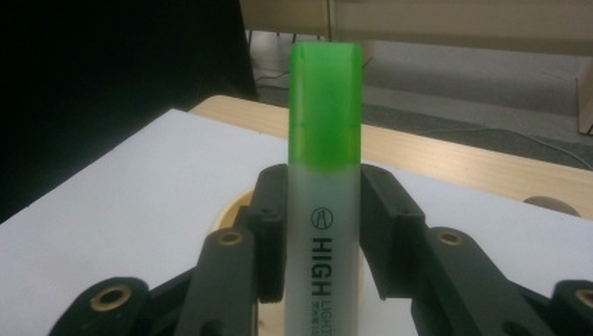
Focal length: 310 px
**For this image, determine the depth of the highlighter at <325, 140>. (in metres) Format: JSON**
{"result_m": 0.082}

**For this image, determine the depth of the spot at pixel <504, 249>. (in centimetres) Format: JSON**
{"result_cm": 26.1}

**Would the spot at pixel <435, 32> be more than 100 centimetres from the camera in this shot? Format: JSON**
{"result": true}

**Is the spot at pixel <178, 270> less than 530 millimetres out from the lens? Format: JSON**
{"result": true}

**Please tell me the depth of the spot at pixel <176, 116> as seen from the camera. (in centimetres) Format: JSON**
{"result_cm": 51.3}

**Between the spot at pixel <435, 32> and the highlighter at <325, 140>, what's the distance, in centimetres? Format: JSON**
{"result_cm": 157.4}

